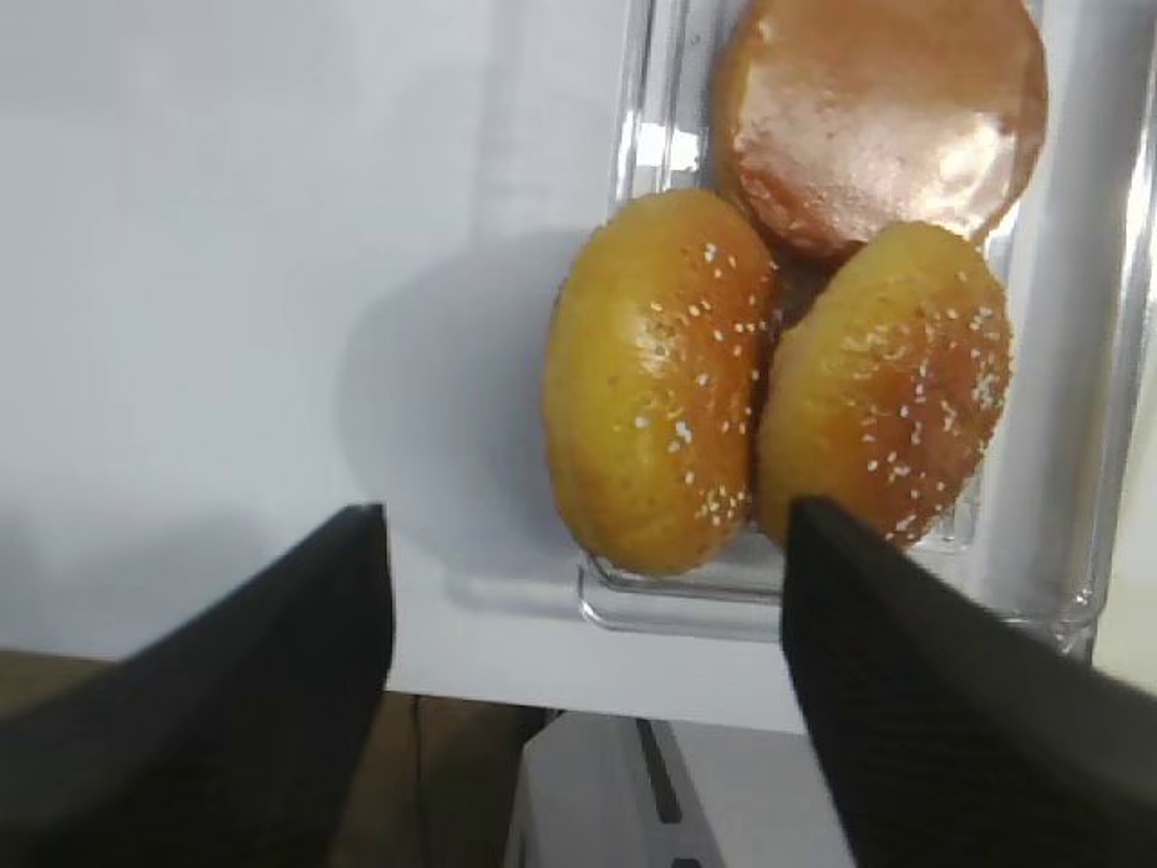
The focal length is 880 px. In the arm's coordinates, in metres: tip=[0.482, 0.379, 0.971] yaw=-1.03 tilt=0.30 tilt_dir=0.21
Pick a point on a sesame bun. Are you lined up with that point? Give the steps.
Sesame bun: pixel (664, 326)
Spot straight below the gripper: (551, 495)
Error right in the picture ≈ 0.022 m
Error up in the picture ≈ 0.035 m
Picture right, in the arm's axes = (cos(yaw), sin(yaw)) = (cos(-1.03), sin(-1.03)) = (0.515, -0.857)
Picture up, in the arm's axes = (-sin(yaw), cos(yaw)) = (0.857, 0.515)
Move = error right × picture right + error up × picture up = 0.022 × (0.515, -0.857) + 0.035 × (0.857, 0.515) = (0.041, -0.001) m
Goal = tip + move = (0.482, 0.379) + (0.041, -0.001) = (0.523, 0.378) m
Length of the move = √(0.041² + (-0.001)²) = 0.041 m
Lined up (within 0.02 m)? 0.041 ≥ 0.02, so no
